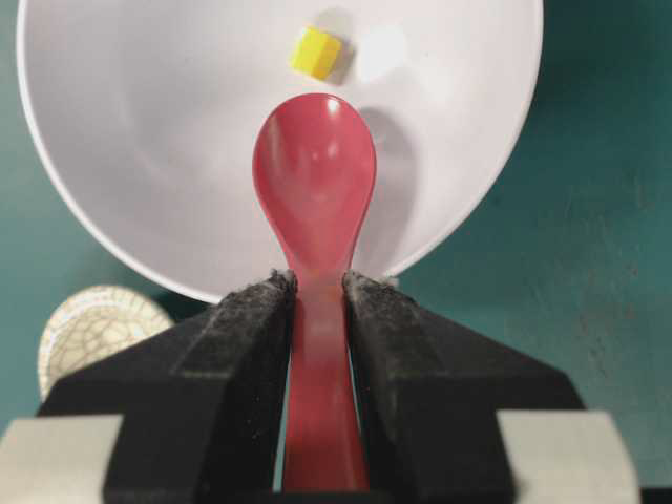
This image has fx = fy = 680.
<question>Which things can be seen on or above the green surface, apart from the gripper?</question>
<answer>A red spoon, a white bowl, a small yellow block and a round cream item with a crackle pattern</answer>
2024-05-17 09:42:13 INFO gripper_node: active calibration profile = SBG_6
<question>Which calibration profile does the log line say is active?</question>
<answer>The active calibration profile is SBG_6.</answer>
<question>How far away from the viewer does the spot at (656, 378) sit? Round it.</question>
<answer>24 cm.</answer>
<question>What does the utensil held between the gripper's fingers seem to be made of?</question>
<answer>It seems to be made of smooth, shiny plastic.</answer>
<question>The spoon at (315, 189) or the block at (316, 53): which one is nearer the camera?</question>
<answer>The spoon.</answer>
<question>Which one is closer up, the spot at (326, 109) or the spot at (234, 72)?</question>
<answer>The spot at (326, 109).</answer>
<question>Please compute the straight-line distance between the spoon at (315, 189) and the block at (316, 53). Round it.</question>
<answer>6 cm.</answer>
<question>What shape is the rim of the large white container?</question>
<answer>Round, like a circle or oval</answer>
